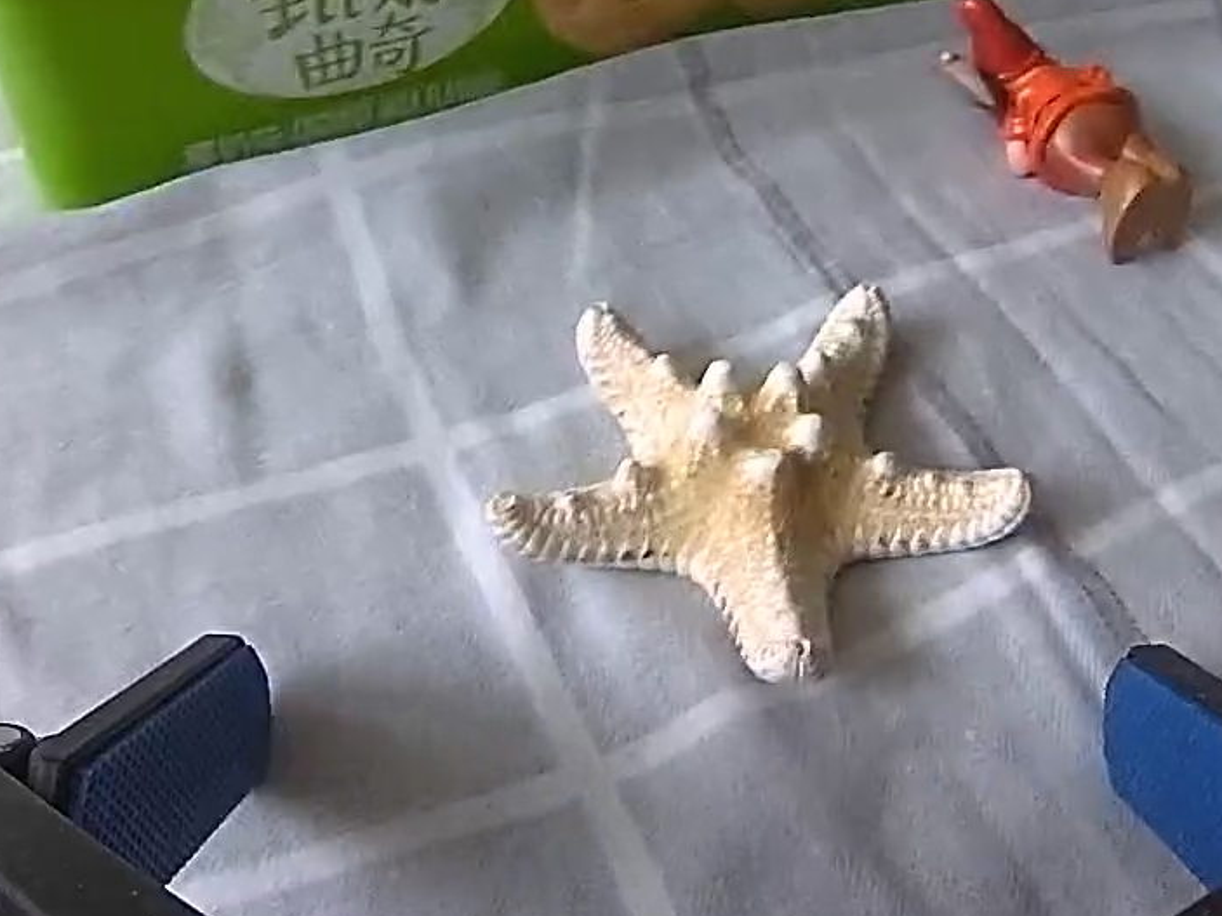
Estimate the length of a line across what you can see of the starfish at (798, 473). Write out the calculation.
Physical size ≈ 6.1 cm
Opposite edges: (581, 363), (953, 552)
Size in the image = sqrt((953 - 581)^2 + (552 - 363)^2) = 417 px
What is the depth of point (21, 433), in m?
0.181
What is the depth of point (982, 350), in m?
0.202
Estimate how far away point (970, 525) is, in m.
0.169
